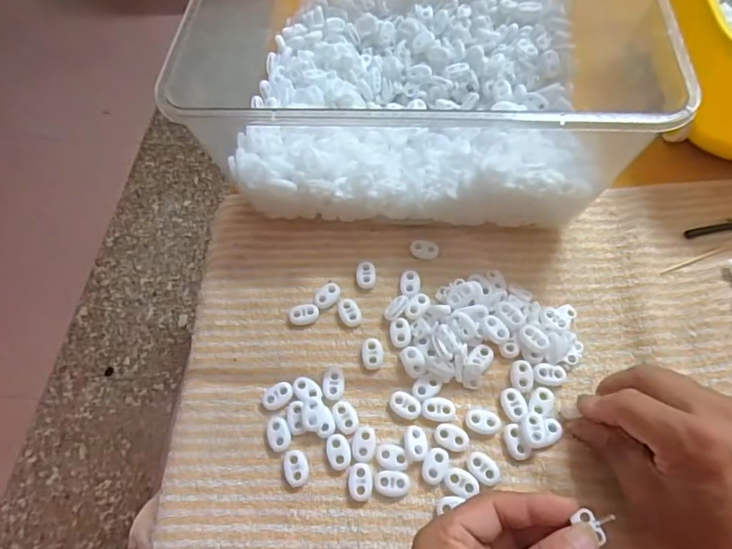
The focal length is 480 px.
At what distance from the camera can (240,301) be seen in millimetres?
377

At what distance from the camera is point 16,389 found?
48.75 inches

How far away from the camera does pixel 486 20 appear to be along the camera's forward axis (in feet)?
1.417

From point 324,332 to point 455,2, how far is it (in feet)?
1.065

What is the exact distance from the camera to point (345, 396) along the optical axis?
0.337 metres

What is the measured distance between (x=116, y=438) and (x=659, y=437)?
839mm

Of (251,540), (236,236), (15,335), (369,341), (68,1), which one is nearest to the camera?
(251,540)

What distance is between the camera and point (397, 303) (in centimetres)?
36.1

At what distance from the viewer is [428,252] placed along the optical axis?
382 millimetres

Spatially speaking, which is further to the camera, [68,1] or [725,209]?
[68,1]

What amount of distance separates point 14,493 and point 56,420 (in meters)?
0.123

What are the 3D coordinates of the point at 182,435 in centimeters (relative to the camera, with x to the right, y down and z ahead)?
(-12.6, 11.1, 33.2)

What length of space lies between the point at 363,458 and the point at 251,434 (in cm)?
7.9

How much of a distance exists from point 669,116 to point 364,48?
0.294m

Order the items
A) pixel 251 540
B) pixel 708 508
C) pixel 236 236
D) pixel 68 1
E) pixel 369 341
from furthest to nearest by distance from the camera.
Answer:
1. pixel 68 1
2. pixel 236 236
3. pixel 369 341
4. pixel 251 540
5. pixel 708 508

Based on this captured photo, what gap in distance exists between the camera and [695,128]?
1.303 feet

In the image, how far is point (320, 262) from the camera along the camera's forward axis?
39.1 cm

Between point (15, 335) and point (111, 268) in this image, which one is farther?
point (15, 335)

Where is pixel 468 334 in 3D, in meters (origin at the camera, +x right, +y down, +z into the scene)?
(0.073, 0.043, 0.344)

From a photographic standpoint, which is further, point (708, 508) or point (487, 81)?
point (487, 81)

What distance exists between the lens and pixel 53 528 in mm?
769

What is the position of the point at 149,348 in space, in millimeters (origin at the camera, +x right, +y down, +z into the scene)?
(-408, 139, 909)

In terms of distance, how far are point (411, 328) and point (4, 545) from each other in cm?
81.4
